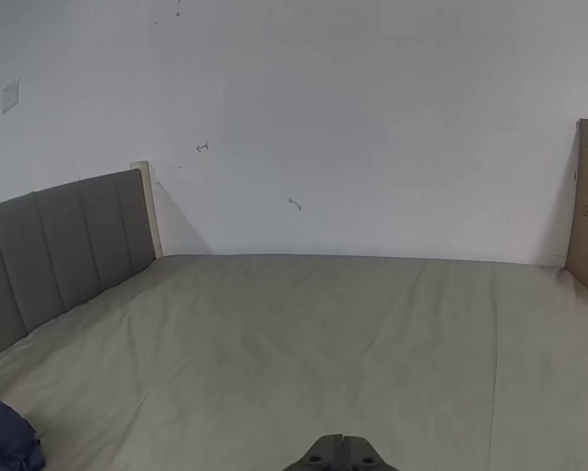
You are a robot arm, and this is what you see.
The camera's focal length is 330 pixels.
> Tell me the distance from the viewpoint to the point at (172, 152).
1.221 meters
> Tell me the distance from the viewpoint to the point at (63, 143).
1.386 meters
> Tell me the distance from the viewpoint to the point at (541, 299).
0.649 meters
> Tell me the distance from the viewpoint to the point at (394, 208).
1.028 meters
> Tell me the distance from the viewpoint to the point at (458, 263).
0.932 meters
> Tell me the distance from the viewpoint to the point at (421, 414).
0.365 meters
